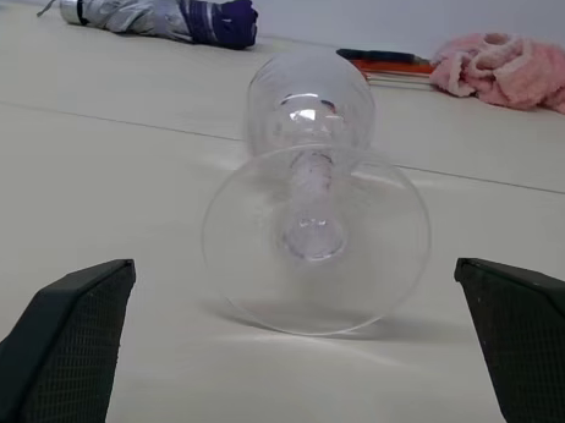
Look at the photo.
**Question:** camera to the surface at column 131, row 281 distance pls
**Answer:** 9.7 centimeters

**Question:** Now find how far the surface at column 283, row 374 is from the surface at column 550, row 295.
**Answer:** 8.8 centimeters

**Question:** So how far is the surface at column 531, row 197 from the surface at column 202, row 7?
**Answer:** 41.9 centimeters

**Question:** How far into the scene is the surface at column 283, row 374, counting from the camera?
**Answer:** 14.6 centimeters

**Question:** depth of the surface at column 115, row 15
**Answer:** 55.2 centimeters

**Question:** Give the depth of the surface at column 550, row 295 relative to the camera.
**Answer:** 7.7 centimeters

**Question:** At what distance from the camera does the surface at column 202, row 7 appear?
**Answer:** 55.9 centimeters

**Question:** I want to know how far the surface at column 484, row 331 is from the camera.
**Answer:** 9.5 centimeters

